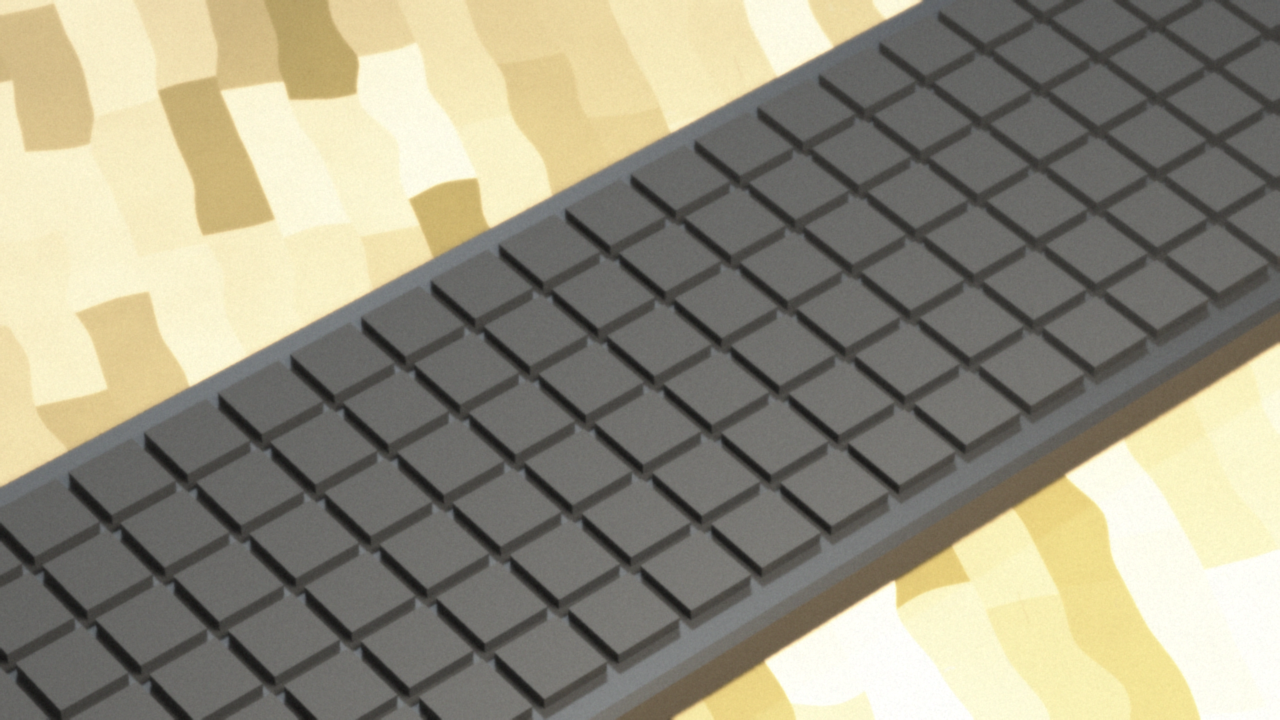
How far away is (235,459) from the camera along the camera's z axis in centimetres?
84.3

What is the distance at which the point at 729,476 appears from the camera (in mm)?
839

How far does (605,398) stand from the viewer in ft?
2.80

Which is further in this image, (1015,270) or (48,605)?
(1015,270)

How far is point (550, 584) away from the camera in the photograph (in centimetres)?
81.5

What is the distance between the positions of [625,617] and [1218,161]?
0.20 metres

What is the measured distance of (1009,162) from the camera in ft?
3.00

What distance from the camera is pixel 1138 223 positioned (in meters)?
0.90

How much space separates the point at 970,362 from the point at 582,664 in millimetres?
123

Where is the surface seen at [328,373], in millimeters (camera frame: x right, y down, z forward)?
(-67, 3, 859)

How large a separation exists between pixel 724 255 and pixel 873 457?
71 millimetres

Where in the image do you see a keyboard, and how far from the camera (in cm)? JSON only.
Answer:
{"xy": [681, 389], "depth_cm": 85.7}

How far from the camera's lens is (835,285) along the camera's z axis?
88.6 cm

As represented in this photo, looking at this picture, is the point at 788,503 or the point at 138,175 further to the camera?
the point at 138,175

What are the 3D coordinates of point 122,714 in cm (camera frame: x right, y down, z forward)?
(-10.2, 7.0, 78.8)

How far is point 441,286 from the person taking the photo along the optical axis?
2.884 ft

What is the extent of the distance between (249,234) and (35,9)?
0.10 m

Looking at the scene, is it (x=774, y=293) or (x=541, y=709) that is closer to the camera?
(x=541, y=709)
